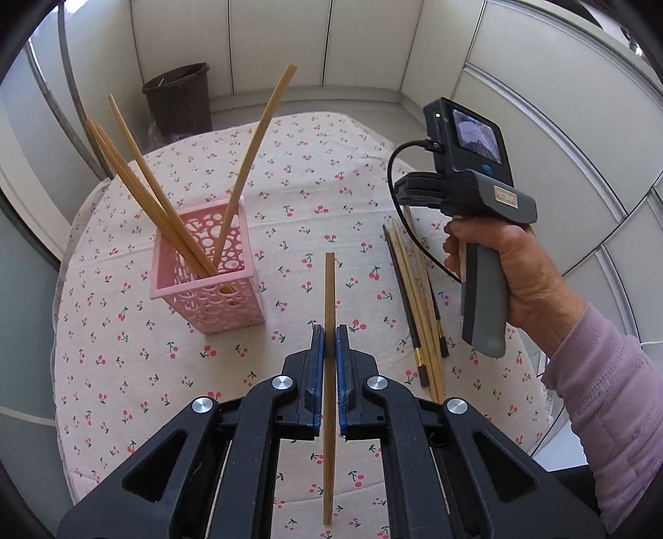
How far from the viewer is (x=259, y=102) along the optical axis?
3.135ft

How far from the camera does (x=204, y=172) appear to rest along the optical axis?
0.335 metres

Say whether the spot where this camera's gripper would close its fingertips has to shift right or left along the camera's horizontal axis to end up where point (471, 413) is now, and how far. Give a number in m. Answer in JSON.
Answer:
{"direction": "right", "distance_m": 0.042}

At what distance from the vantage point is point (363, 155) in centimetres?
38.3

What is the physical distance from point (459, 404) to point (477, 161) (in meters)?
0.185

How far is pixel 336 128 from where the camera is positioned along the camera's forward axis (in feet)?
1.386

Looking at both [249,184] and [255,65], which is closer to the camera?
[249,184]

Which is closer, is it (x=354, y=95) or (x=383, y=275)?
(x=383, y=275)

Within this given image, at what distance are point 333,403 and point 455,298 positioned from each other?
0.223 meters

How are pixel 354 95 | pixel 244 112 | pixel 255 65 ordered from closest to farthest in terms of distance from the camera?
pixel 255 65, pixel 244 112, pixel 354 95

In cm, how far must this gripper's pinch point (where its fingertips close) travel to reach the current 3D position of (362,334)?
12.5

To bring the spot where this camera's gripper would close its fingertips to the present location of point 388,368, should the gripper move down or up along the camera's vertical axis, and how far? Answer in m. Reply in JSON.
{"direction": "down", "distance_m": 0.061}

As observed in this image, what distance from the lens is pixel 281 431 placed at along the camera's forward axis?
0.212 feet

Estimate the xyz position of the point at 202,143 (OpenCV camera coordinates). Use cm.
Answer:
(-23.3, -22.9, 37.6)

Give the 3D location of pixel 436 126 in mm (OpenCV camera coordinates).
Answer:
(90, -123, 179)

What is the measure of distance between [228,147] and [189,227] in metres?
0.251

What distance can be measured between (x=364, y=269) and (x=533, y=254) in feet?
0.594

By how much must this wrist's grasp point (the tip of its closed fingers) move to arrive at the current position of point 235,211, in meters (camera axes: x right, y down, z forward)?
(-0.075, -0.081, 0.058)

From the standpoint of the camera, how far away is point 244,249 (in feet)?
0.545

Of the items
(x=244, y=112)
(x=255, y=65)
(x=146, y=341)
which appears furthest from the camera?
(x=244, y=112)

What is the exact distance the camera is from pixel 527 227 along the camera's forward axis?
0.158 m

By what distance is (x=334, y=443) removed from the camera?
0.365 feet

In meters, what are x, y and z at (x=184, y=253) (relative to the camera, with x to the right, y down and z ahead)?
(-0.118, -0.014, 0.181)

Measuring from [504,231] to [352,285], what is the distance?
0.165 metres

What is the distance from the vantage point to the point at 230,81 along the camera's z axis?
80.7cm

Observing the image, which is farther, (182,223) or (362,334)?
(362,334)

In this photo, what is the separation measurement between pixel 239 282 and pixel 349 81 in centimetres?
120.7
